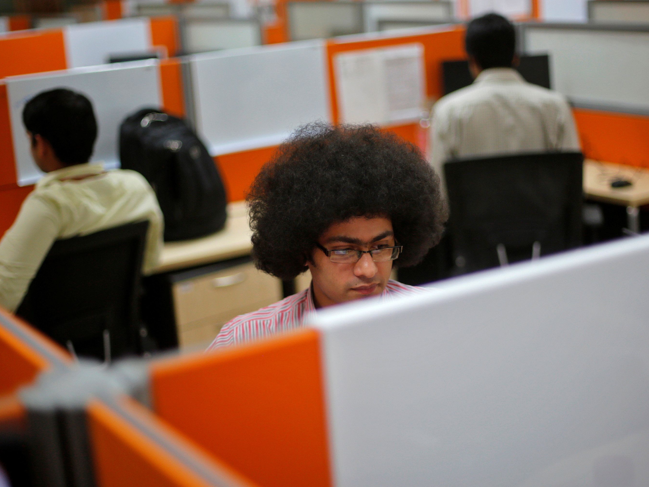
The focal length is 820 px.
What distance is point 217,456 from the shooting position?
0.73 metres

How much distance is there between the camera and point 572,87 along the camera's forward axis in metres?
3.63

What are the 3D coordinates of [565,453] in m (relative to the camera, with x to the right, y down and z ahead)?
(0.26, 0.22, 0.87)

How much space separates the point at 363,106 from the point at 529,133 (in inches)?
33.8

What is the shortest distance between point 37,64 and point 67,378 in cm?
453

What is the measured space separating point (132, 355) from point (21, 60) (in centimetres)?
284

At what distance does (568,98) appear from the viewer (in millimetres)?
3685

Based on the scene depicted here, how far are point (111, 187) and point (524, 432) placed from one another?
174 centimetres

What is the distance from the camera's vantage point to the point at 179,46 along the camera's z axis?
5827 millimetres

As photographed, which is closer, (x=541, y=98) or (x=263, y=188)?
(x=263, y=188)

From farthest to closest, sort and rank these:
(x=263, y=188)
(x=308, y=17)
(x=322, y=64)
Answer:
(x=308, y=17) → (x=322, y=64) → (x=263, y=188)

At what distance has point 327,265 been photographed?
1421 millimetres

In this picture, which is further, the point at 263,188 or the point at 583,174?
the point at 583,174

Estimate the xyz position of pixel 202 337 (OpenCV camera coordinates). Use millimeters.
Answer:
(-411, 317, 2790)

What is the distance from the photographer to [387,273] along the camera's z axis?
1.44 m

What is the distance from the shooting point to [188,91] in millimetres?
3212

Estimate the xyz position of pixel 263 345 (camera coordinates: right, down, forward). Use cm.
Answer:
(-5, 9, 72)

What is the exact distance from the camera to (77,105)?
237 cm

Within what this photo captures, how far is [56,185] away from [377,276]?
1.19 meters

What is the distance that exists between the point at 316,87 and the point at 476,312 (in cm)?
275

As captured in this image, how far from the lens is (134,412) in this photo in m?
0.66

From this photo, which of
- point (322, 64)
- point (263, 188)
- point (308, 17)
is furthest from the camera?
point (308, 17)

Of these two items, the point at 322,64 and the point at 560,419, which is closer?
the point at 560,419
